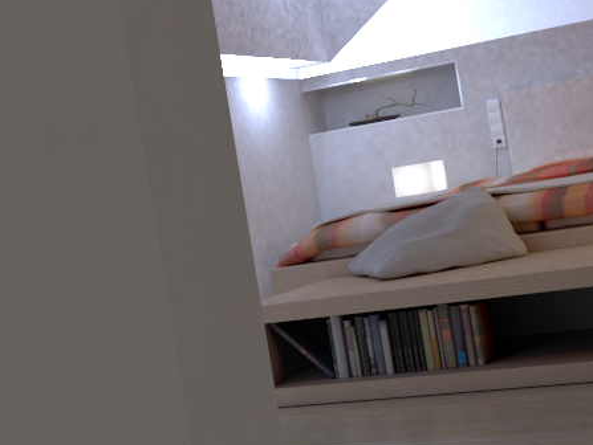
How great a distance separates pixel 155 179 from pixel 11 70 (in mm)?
222

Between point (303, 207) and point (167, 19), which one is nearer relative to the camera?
point (167, 19)

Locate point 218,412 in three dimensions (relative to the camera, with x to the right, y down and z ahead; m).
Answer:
(-0.09, 0.22, 1.38)

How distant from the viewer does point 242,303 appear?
1.46 m

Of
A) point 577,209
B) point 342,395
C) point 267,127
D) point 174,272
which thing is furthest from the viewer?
point 267,127

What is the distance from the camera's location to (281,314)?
136 inches

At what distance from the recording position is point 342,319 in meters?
3.48

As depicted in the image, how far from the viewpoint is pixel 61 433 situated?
4.55ft

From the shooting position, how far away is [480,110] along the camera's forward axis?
6.90 meters

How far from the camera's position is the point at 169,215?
1335mm

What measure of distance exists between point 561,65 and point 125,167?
18.6ft

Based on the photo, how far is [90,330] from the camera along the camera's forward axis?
4.45 ft

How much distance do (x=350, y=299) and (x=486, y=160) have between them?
3.74 meters

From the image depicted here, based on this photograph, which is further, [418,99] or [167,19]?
[418,99]

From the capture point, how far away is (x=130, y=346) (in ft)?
4.38

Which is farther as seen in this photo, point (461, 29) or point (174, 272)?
point (461, 29)

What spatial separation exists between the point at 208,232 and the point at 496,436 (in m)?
1.47

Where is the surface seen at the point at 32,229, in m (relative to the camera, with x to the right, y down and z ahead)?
(-0.31, 0.01, 1.38)

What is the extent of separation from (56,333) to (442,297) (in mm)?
1983

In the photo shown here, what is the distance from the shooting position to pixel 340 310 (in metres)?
3.37

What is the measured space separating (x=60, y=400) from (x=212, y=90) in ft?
1.37

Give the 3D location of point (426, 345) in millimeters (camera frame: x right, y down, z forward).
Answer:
(371, 348, 3355)

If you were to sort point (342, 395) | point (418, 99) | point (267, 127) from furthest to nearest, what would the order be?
point (418, 99) > point (267, 127) > point (342, 395)
